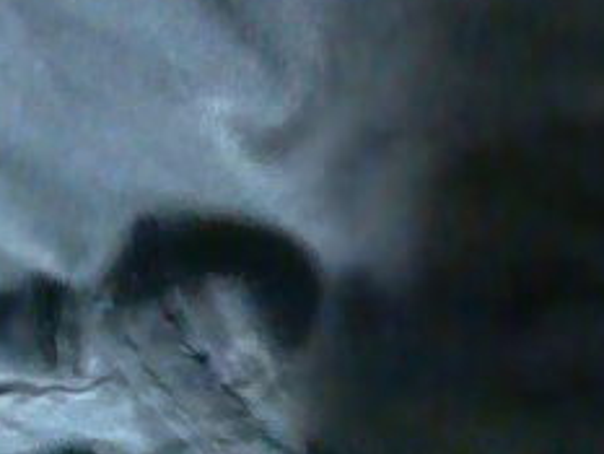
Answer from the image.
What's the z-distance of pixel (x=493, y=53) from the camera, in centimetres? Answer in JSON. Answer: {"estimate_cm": 7.5}
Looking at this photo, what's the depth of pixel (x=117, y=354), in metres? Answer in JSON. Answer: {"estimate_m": 0.109}
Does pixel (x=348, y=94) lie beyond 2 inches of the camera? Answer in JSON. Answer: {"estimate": true}
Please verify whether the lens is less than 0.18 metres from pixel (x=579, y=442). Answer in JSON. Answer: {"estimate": true}
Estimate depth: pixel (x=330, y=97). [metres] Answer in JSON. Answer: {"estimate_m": 0.084}
